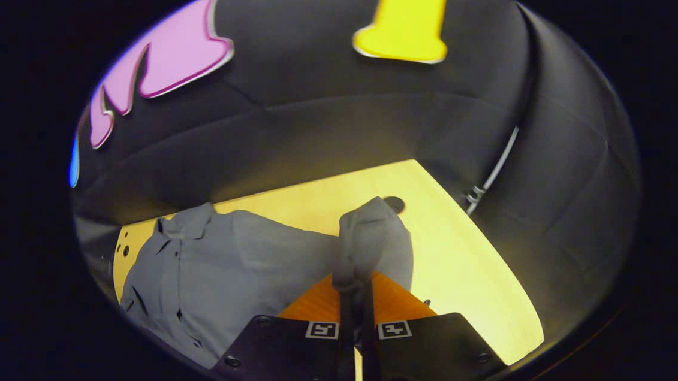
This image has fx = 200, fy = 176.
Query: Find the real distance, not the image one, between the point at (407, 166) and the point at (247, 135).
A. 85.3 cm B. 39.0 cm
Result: B
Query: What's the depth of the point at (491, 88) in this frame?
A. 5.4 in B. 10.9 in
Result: B
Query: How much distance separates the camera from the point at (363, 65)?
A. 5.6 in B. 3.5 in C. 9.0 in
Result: C
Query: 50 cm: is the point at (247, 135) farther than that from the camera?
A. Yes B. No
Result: B
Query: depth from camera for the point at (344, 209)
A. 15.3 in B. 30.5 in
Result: A
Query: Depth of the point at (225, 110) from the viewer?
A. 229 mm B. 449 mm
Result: A
